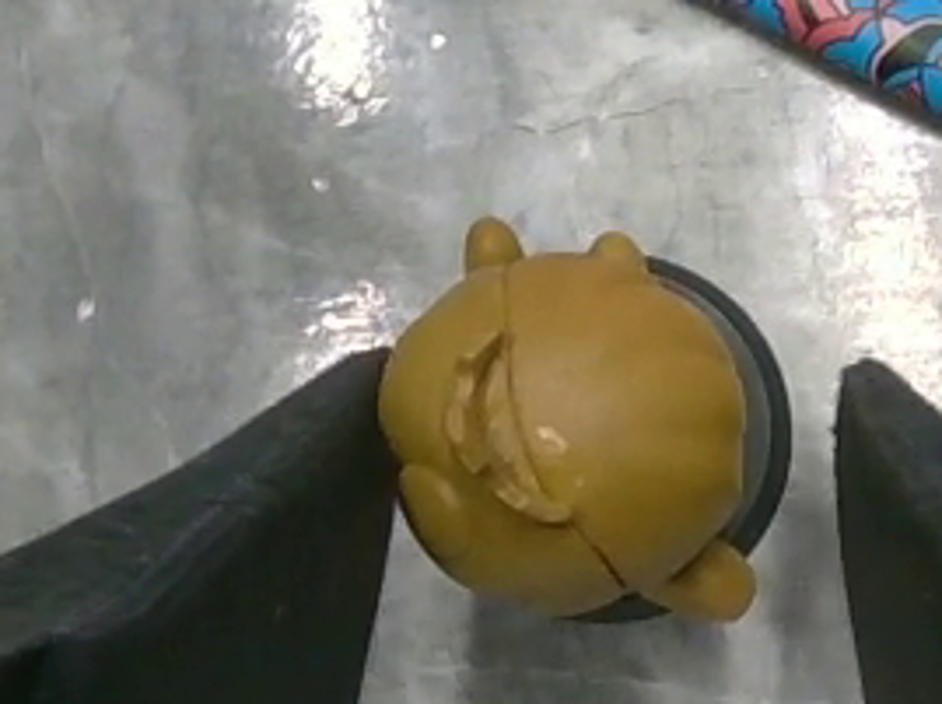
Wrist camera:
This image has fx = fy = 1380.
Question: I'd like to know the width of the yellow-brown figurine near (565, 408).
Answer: Around 3.3 centimetres, I'd say.

